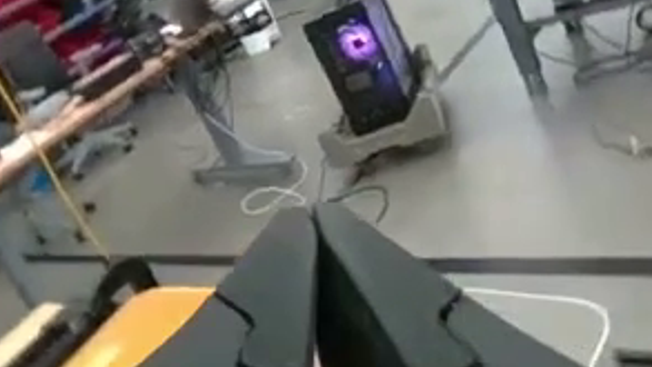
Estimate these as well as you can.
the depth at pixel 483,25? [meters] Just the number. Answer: 3.91
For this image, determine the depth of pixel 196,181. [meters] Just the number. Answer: 3.72
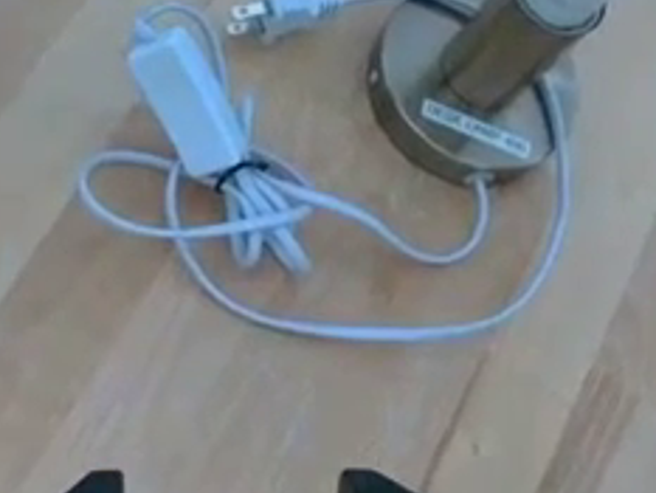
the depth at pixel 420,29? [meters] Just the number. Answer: 0.45
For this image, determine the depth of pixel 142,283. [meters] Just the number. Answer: 0.37
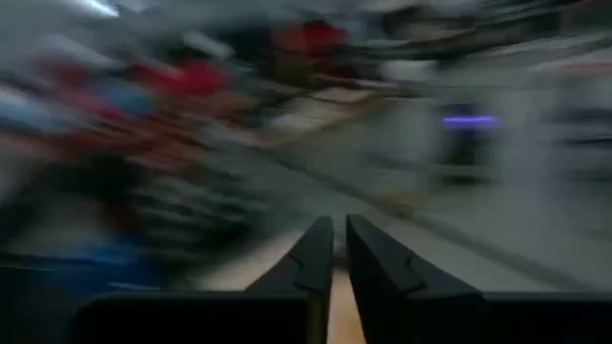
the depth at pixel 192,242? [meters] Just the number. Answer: 2.26
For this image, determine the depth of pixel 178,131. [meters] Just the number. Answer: 2.46
